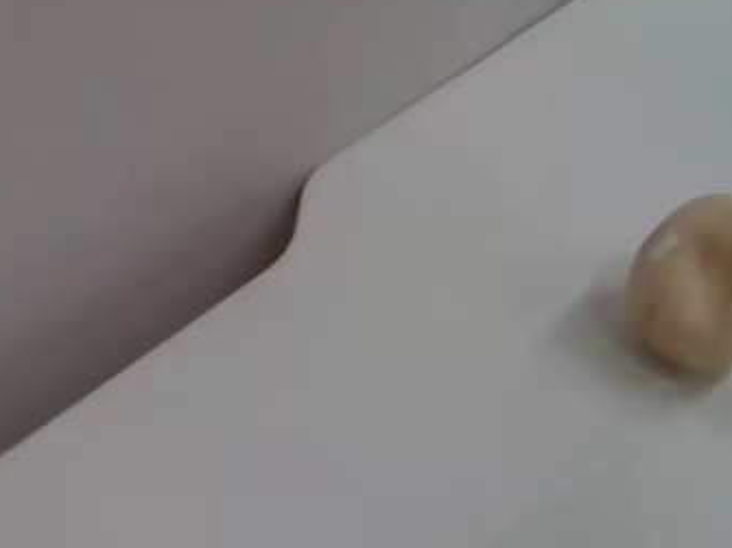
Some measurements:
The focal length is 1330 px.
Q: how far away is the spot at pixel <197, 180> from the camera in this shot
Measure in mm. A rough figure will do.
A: Its depth is about 446 millimeters.
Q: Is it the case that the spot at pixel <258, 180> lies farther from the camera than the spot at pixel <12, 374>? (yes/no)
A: yes
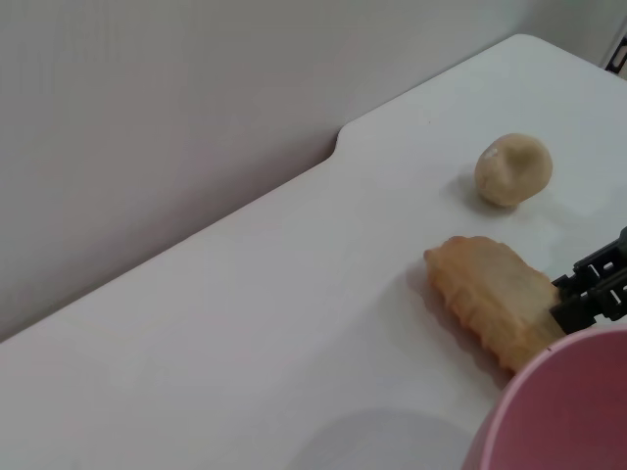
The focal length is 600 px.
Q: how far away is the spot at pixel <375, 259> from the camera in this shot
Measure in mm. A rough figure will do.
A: Its depth is about 433 millimeters.
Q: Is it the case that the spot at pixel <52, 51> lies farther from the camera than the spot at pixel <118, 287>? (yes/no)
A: no
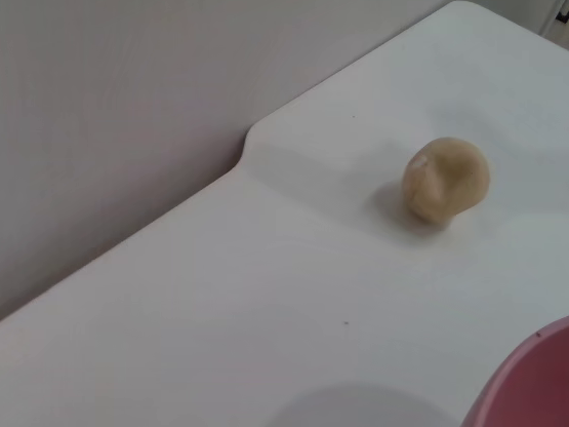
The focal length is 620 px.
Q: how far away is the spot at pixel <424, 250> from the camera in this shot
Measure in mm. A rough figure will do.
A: Its depth is about 431 millimeters.
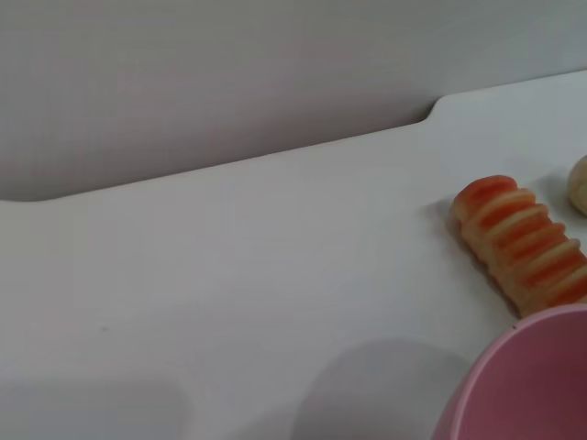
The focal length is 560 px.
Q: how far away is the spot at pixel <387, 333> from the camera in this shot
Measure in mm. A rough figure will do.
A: Its depth is about 317 millimeters.
